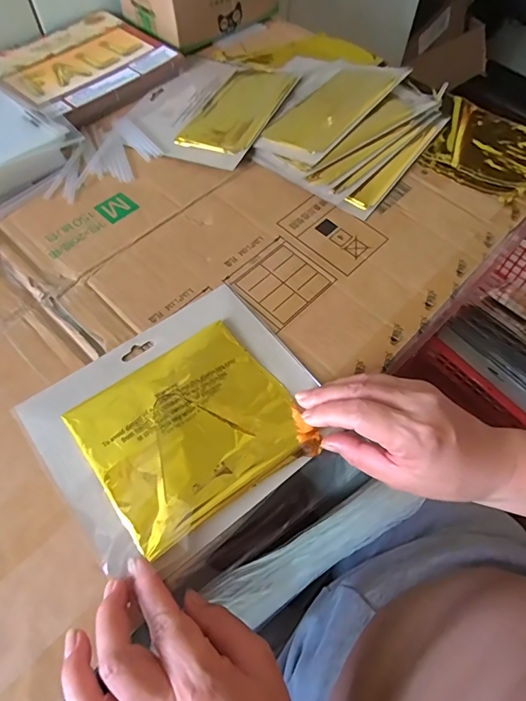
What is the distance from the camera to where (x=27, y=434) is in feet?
1.021

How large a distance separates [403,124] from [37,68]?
43.7 centimetres

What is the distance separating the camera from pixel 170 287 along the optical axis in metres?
0.384

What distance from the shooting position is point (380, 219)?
1.423 ft

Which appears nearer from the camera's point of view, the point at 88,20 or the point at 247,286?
the point at 247,286

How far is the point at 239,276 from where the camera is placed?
1.287 ft

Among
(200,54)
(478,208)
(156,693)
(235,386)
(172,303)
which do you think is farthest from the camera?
(200,54)

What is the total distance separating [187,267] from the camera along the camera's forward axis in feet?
1.294

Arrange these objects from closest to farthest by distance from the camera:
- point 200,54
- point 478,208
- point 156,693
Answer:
1. point 156,693
2. point 478,208
3. point 200,54

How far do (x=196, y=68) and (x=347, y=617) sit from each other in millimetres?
638

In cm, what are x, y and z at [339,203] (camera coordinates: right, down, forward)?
(7.7, -14.7, 43.2)

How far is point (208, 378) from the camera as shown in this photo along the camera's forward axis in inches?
12.96

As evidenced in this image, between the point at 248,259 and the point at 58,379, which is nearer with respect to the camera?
the point at 58,379

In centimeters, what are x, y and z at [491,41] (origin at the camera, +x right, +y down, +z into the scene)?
(113.4, -153.4, 213.9)

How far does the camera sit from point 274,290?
1.270 feet

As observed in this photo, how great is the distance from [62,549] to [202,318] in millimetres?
195

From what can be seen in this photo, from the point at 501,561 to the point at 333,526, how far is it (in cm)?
15.2

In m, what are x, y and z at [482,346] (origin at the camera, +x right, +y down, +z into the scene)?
(0.315, -0.006, 0.620)

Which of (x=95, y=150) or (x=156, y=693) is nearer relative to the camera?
(x=156, y=693)

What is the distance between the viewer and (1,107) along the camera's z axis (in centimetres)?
46.8

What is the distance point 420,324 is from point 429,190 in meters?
0.170

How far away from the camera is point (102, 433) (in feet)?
1.012

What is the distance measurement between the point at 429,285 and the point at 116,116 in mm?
399
